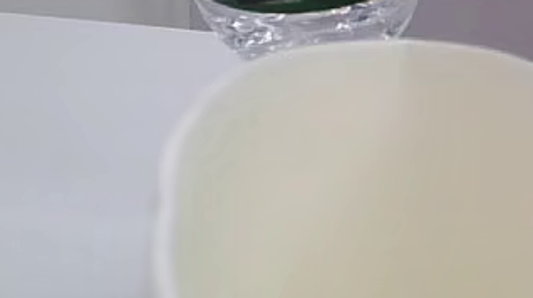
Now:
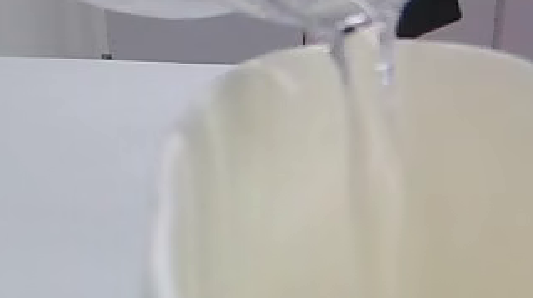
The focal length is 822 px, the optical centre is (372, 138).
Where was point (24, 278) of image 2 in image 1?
[138, 226]
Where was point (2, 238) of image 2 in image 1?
[118, 189]
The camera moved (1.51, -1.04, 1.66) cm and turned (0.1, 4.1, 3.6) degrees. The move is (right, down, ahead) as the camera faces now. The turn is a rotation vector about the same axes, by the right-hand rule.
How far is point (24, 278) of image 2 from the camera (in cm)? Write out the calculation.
Match in image 1: (138, 226)
Lens distortion: small
Corrected for the turn = (138, 226) rotated by (-0.1, -4.1, -3.6) degrees = (79, 246)
Disparity in x = 79 − 24 = 55 px
Pixels from centre = 79 − 372 = -293 px
Depth = (focal length × move right − pixels from centre × move ahead) / disparity = (822 × 1.51 − (-293) × 1.66) / 55 = (1241.22 − (-486.38)) / 55 = 1727.6 / 55 = 31.4 cm
